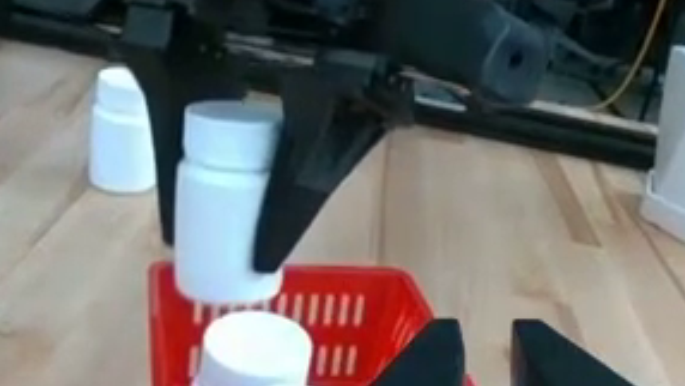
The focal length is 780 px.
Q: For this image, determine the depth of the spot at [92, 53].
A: around 76 cm
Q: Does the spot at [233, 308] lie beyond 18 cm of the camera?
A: yes
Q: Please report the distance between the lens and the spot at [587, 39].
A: around 356 cm
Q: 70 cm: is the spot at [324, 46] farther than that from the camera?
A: no
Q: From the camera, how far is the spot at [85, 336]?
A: around 37 cm
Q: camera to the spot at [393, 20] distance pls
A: around 25 cm
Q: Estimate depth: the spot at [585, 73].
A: around 358 cm
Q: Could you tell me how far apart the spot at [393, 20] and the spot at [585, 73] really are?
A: around 355 cm
